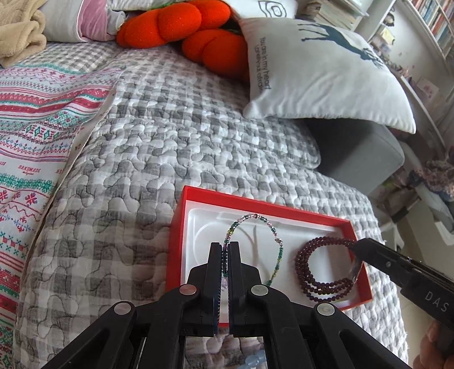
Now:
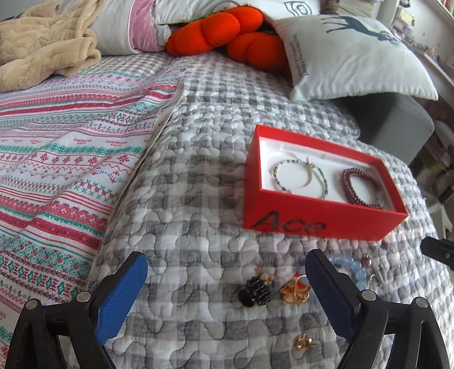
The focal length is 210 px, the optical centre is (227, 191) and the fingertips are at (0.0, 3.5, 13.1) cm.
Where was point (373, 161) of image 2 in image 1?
[339, 224]
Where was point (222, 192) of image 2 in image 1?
[136, 273]
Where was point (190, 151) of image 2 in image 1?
[100, 204]
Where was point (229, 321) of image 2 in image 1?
out of view
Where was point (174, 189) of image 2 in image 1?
[78, 267]
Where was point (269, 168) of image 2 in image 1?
[199, 248]
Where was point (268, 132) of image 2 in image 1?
[200, 196]
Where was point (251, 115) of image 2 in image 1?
[189, 142]
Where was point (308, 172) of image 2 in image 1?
[253, 249]
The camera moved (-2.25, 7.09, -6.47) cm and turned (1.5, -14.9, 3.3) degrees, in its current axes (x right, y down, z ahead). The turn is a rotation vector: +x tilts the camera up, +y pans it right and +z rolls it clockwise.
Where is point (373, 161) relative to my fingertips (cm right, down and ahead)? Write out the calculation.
Match in image 1: (339, 224)
Lens distortion: too large to triangulate
Depth ≈ 22.7 cm
Right of the camera ≈ 19.3 cm
Down from the camera ≈ -3.8 cm
From the fingertips = (right, down, depth) − fingertips = (19.3, -3.8, 22.7) − (0.0, 3.5, 13.1) = (19.3, -7.3, 9.6) cm
Would closing now pinch that exact spot? no
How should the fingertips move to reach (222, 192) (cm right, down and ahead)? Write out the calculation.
Match in image 1: (136, 273)
Lens distortion: too large to triangulate
Depth ≈ 22.1 cm
Right of the camera = (x − centre x) × depth ÷ focal length = (222 − 227) × 22.1 ÷ 210 = -0.5 cm
Down from the camera = (y − centre y) × depth ÷ focal length = (192 − 191) × 22.1 ÷ 210 = 0.1 cm
From the fingertips = (right, down, depth) − fingertips = (-0.5, 0.1, 22.1) − (0.0, 3.5, 13.1) = (-0.5, -3.4, 9.0) cm
Would closing now pinch that exact spot? no
